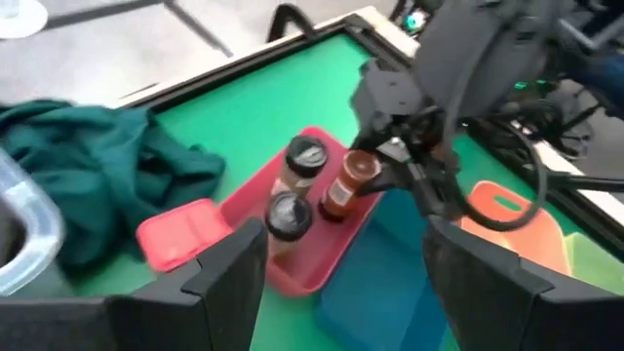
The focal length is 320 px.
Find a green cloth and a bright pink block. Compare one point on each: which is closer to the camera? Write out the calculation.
Green cloth: at (87, 166), depth ≈ 29.9 cm
Bright pink block: at (179, 231), depth ≈ 26.8 cm
Compare the depths: 26.8 < 29.9
Closer to the camera: bright pink block
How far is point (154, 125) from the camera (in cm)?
37.6
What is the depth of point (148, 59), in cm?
161.0
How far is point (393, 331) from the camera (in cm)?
36.5
